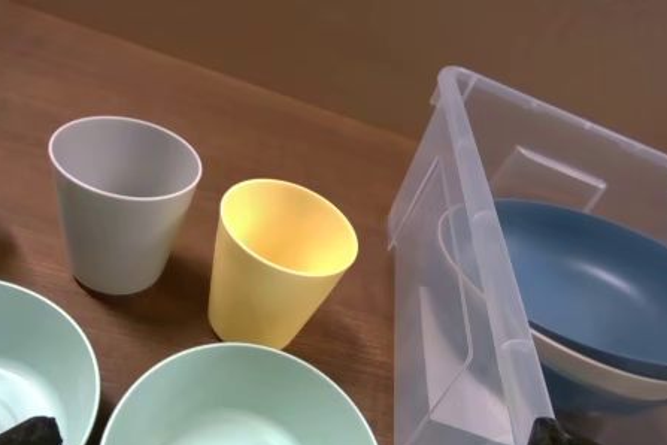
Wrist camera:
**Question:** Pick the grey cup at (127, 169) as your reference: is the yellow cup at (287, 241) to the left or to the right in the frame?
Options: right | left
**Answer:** right

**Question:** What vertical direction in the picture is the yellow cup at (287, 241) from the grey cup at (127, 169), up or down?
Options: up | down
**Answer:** down

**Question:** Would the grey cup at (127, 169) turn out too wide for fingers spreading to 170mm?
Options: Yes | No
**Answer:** No

